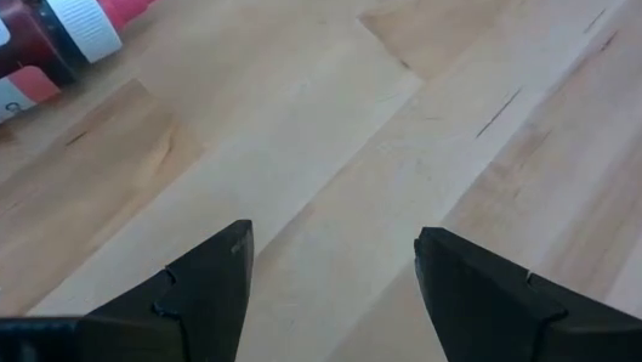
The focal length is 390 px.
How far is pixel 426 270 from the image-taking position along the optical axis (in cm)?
10.0

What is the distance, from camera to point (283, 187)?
16.0 centimetres

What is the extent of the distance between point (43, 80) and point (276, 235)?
0.099m

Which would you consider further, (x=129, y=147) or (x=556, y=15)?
(x=556, y=15)

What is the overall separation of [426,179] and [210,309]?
124 mm

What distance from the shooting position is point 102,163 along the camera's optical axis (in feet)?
0.485

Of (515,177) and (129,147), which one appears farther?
(515,177)

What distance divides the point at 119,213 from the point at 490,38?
0.611ft

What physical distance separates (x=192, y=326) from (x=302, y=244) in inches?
3.80

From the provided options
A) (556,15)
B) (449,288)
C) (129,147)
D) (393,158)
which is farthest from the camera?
(556,15)

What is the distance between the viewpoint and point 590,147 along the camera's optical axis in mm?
192

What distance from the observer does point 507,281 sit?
74 mm

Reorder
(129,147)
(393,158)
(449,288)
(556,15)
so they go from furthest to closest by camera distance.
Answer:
1. (556,15)
2. (393,158)
3. (129,147)
4. (449,288)

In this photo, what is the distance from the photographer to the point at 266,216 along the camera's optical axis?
0.156 meters

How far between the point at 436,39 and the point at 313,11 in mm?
60

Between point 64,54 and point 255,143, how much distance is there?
7.5cm

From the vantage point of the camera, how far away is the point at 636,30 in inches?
8.36

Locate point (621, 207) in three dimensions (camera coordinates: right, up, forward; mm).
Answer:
(140, -12, 189)

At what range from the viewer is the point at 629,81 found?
205 millimetres

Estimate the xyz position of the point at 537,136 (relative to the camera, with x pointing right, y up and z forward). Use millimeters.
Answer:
(101, 21, 188)

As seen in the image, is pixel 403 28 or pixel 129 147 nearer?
pixel 129 147

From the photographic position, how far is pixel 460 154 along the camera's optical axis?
0.178 metres

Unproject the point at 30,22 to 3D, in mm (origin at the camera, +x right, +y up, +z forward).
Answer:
(-95, 52, 121)
